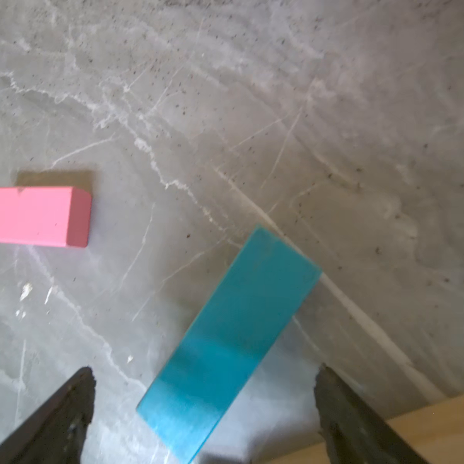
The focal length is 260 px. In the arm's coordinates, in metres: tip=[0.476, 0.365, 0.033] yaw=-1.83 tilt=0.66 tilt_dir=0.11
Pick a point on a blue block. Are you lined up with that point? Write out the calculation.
Blue block: at (229, 342)
Going straight down, the gripper lands at: (204, 377)
Error right in the picture ≈ 0.010 m
Error up in the picture ≈ 0.012 m
Picture right, in the arm's axes = (cos(yaw), sin(yaw)) = (cos(-1.83), sin(-1.83)) = (-0.256, -0.967)
Picture up, in the arm's axes = (-sin(yaw), cos(yaw)) = (0.967, -0.256)
Move = error right × picture right + error up × picture up = 0.010 × (-0.256, -0.967) + 0.012 × (0.967, -0.256) = (0.009, -0.013) m
Goal = tip + move = (0.476, 0.365) + (0.009, -0.013) = (0.485, 0.352) m
Length of the move = √(0.009² + (-0.013)²) = 0.016 m
Lined up (within 0.02 m)? 0.016 < 0.02, so yes
